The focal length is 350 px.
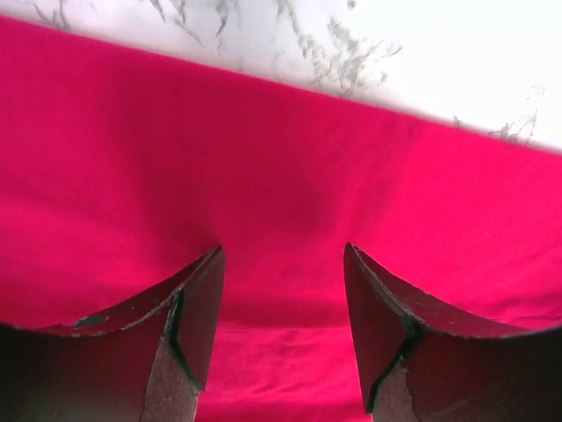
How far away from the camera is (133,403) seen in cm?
6.6

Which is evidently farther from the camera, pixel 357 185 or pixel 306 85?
pixel 357 185

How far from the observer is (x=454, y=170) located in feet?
0.56

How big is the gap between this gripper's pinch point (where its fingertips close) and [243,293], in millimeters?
33

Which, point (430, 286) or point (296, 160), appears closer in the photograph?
point (296, 160)

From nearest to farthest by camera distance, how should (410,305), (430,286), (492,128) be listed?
(410,305), (492,128), (430,286)

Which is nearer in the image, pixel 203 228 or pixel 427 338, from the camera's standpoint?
pixel 427 338

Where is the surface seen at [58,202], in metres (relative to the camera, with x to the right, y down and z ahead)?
(-0.083, -0.004, 0.124)

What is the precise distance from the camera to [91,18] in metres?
0.10

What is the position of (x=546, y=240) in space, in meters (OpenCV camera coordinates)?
(0.167, 0.018, 0.217)

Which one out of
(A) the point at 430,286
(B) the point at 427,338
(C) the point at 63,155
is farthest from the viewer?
(A) the point at 430,286

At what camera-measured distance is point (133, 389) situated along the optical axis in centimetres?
6.3

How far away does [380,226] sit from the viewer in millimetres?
173

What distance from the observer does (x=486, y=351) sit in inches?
1.74

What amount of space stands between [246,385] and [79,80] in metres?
0.17

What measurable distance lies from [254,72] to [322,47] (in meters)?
0.03

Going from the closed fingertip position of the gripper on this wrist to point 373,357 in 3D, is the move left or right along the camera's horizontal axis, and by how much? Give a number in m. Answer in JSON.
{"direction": "right", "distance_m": 0.027}

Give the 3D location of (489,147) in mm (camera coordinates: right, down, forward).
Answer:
(101, -33, 170)

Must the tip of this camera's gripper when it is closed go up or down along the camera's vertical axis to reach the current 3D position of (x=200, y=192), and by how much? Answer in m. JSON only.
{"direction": "up", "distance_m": 0.026}

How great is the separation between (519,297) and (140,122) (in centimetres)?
26.1

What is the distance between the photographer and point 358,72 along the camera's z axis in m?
0.14

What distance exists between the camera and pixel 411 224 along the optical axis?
0.584 feet

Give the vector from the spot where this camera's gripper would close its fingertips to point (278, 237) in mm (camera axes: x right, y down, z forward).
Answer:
(-2, -7, 9)

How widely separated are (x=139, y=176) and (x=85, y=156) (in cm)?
1.9

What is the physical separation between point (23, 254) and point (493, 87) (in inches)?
8.27

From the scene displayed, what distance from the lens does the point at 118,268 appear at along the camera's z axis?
5.60 inches

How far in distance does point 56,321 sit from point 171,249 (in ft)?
0.19
